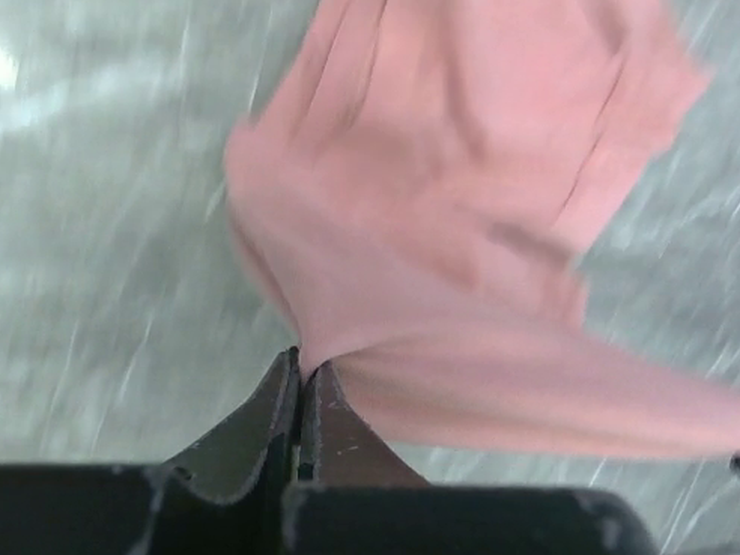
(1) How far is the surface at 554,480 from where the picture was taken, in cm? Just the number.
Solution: 45.4
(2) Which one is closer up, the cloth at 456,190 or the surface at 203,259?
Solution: surface at 203,259
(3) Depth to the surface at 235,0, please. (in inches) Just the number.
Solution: 10.8
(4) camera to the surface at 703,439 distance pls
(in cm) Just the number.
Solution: 23.8
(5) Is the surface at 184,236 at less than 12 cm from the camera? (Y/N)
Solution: N
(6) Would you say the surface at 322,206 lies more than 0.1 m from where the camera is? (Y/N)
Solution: Y
